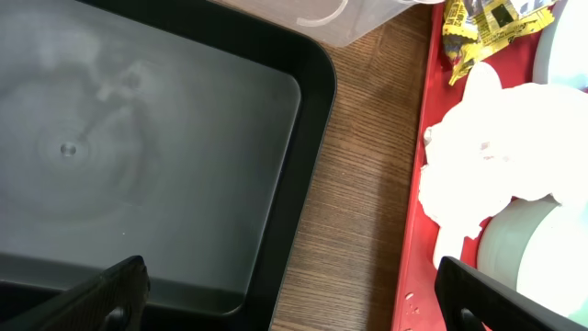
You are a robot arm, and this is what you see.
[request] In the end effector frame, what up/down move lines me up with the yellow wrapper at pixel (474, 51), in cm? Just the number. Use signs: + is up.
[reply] 5.4
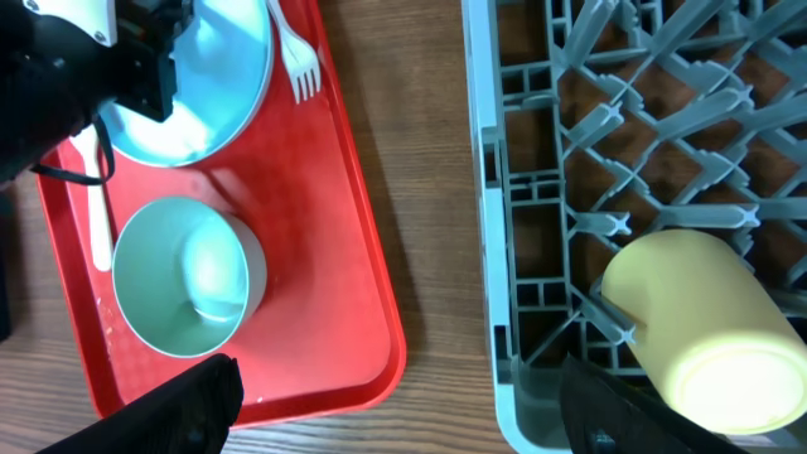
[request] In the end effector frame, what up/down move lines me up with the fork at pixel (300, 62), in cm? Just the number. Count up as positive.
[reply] 5.6
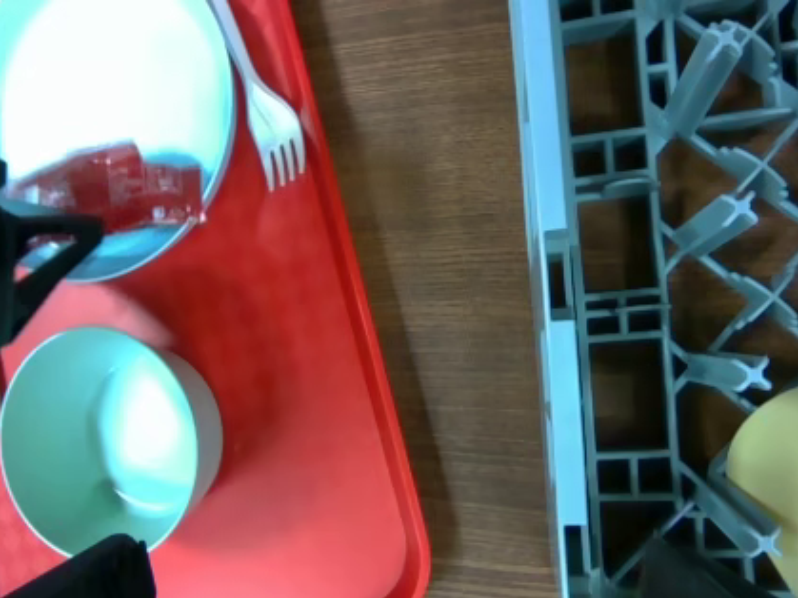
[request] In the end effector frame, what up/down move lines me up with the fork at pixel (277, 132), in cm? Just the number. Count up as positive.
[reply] 3.7
